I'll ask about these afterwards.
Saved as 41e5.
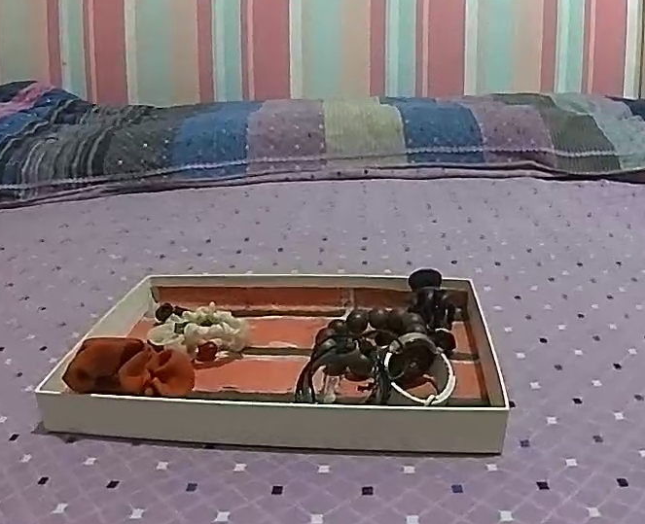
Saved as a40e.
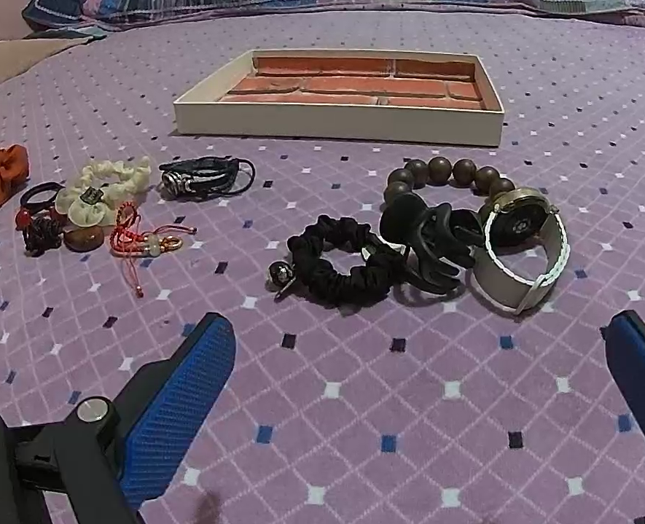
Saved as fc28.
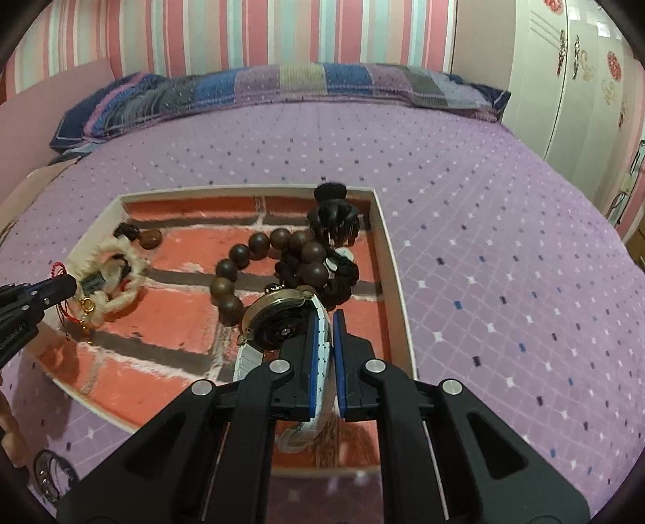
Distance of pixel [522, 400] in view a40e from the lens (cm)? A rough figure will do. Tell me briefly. Roughly 18 centimeters from the viewpoint.
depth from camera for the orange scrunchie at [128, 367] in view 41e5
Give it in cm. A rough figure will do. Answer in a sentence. The depth is 39 centimeters.
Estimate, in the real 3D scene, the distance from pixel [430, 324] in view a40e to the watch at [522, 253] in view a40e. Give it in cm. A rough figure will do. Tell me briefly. roughly 9 centimeters
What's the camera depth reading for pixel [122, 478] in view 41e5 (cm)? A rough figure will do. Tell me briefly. About 35 centimeters from the camera.
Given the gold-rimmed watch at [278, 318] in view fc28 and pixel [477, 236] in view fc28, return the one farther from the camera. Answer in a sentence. Pixel [477, 236] in view fc28 lies farther out.
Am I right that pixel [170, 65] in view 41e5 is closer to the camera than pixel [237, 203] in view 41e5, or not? No.
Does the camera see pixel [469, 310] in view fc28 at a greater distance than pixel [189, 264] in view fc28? No.
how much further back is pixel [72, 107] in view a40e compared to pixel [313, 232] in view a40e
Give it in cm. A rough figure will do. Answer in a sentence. It's 32 centimeters farther away.
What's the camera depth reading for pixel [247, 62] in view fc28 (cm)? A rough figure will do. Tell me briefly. About 109 centimeters from the camera.
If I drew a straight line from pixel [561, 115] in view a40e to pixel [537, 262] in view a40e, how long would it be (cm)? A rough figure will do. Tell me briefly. Estimated: 29 centimeters.
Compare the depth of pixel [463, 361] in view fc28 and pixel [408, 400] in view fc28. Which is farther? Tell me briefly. Farther: pixel [463, 361] in view fc28
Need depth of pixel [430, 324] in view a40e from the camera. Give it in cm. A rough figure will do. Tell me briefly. Estimated at 22 centimeters.
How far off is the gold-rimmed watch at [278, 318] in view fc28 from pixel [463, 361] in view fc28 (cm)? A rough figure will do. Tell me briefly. 14 centimeters or so.
